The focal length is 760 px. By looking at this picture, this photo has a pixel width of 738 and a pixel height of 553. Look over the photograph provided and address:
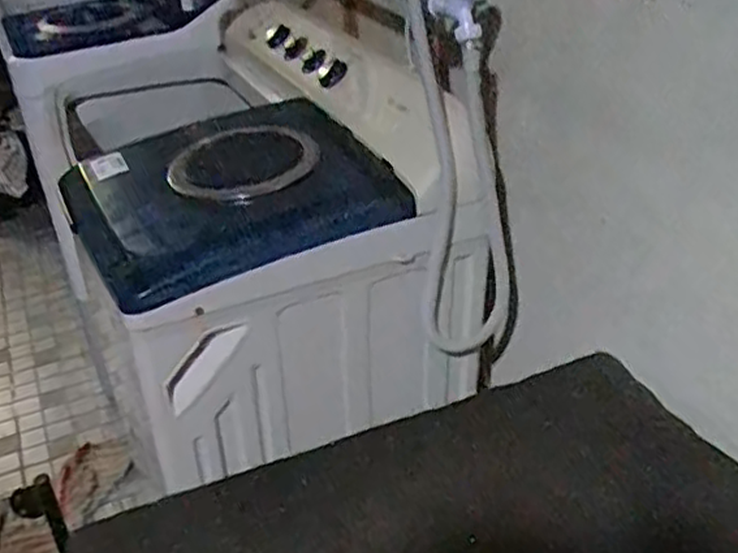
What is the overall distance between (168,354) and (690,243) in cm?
62.9

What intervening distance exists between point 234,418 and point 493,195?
46.0cm

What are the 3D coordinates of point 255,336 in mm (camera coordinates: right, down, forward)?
(-145, 77, 979)

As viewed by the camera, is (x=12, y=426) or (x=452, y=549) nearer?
(x=452, y=549)

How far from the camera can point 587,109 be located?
3.092 feet

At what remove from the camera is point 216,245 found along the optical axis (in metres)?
0.927

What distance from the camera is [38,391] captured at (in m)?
2.311

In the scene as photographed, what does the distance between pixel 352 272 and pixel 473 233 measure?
0.176 metres

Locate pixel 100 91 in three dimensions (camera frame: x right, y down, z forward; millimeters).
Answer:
(-588, -405, 1655)

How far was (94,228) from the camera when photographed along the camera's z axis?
105.4 cm

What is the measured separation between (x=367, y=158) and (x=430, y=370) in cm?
33.3

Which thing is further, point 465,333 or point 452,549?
point 465,333

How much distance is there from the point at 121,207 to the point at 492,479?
59.1 centimetres

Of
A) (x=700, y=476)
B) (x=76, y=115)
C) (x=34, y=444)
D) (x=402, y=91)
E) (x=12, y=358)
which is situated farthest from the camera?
(x=12, y=358)

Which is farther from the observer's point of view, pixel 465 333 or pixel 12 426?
pixel 12 426

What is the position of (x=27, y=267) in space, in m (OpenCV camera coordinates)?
(-1.216, -0.033, 2.713)

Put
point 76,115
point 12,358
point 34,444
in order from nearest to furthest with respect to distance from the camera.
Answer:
point 76,115
point 34,444
point 12,358

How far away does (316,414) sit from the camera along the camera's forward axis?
1.074 meters

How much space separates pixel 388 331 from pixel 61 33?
160.7cm

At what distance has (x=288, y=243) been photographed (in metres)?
0.949

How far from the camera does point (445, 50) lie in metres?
1.033

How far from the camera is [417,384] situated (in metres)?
1.143

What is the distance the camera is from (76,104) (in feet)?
5.306
